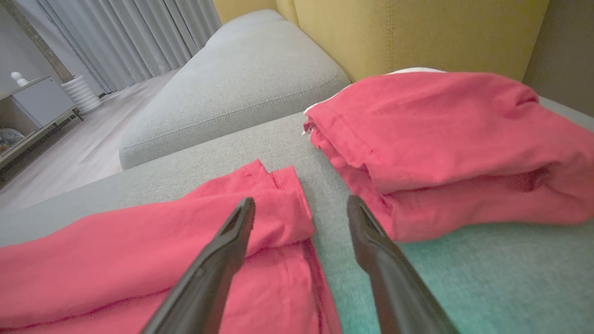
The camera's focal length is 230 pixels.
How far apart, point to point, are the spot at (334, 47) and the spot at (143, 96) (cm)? Somewhere around 251.3 centimetres.
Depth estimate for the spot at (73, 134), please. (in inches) 80.4 inches.
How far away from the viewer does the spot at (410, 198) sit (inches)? Its depth is about 4.4 inches.
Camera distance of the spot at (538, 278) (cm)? The spot at (538, 278) sits about 9.8 centimetres away.
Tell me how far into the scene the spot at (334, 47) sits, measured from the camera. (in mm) Close to 584 millimetres.
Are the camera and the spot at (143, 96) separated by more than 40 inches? Yes.
